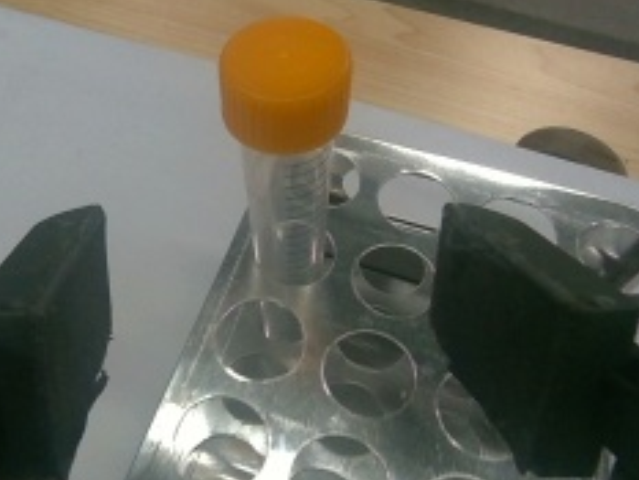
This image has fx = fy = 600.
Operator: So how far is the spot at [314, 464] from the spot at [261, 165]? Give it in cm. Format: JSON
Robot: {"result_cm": 5.7}
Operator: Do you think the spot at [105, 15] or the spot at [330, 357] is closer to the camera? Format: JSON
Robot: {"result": "spot at [330, 357]"}
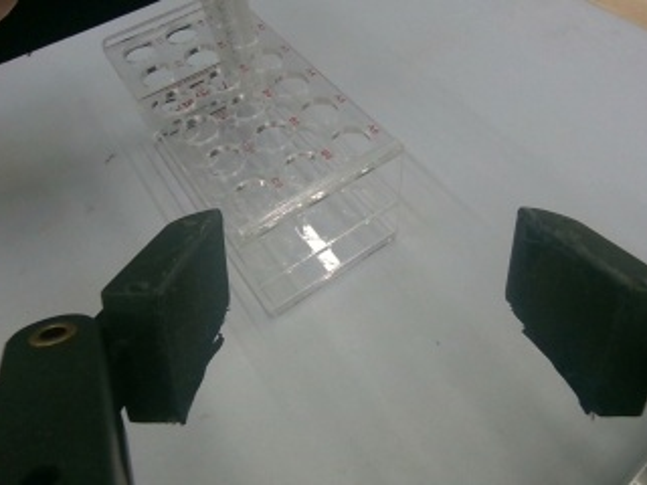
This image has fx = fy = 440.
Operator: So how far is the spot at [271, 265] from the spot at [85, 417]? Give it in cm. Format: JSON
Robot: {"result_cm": 18.2}
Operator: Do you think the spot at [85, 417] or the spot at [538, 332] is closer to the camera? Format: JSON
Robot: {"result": "spot at [85, 417]"}
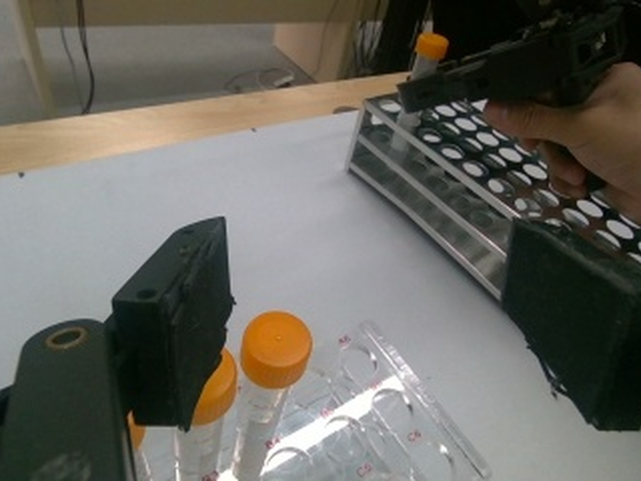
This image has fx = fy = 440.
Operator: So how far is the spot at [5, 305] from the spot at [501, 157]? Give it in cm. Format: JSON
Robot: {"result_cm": 34.7}
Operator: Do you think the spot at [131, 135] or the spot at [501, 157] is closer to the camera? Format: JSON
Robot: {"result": "spot at [501, 157]"}
